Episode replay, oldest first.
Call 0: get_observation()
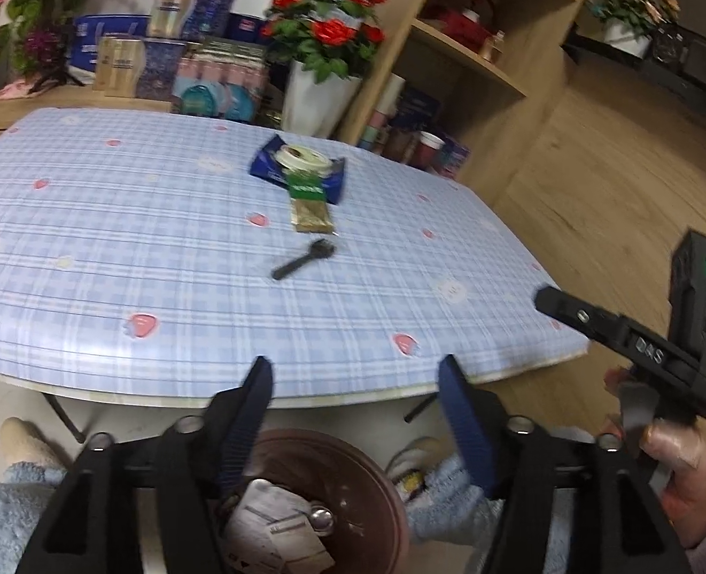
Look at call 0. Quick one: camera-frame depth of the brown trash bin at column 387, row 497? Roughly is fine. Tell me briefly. Around 0.36 meters.
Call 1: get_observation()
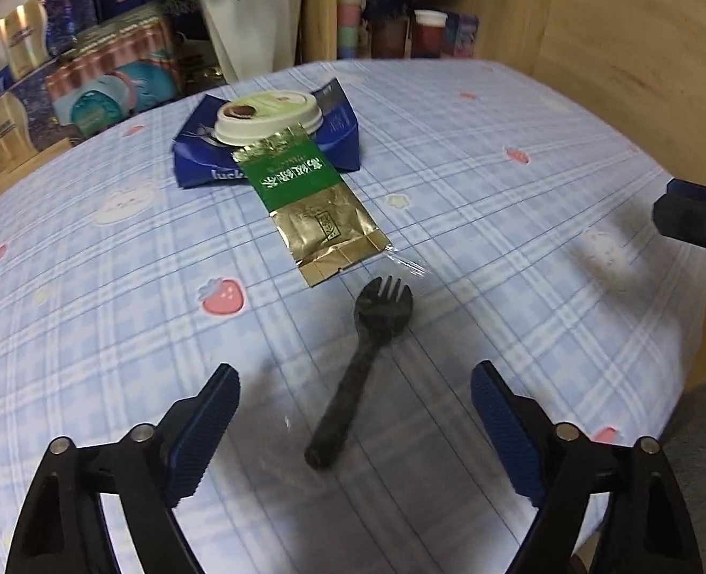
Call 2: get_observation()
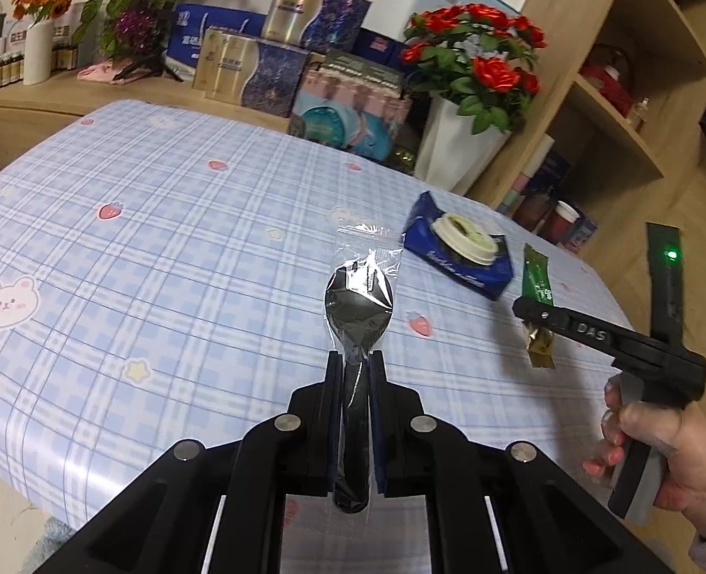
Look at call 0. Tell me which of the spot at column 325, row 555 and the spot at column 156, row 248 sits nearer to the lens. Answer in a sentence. Pretty sure it's the spot at column 156, row 248.
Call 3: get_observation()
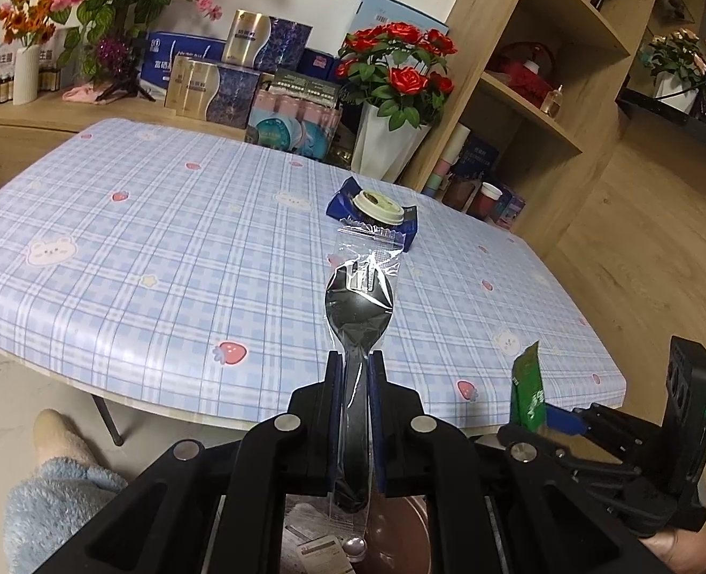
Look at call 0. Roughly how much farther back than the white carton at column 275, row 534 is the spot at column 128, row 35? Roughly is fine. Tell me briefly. Approximately 0.13 meters.
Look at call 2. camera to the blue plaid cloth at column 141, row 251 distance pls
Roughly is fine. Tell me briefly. Roughly 0.24 meters from the viewpoint.
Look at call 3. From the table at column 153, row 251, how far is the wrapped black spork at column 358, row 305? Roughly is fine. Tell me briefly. About 0.30 meters, straight-line.
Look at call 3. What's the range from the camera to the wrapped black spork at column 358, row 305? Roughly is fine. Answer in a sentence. The depth is 0.13 meters.
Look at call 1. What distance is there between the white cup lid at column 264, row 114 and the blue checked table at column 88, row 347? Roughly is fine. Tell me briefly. Just about 0.20 meters.
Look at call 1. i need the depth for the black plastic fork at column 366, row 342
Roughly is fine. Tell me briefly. Estimated at 0.16 meters.
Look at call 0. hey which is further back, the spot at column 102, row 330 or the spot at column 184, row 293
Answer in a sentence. My answer is the spot at column 184, row 293.
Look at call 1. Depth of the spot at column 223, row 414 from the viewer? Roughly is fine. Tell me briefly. About 0.09 meters from the camera.
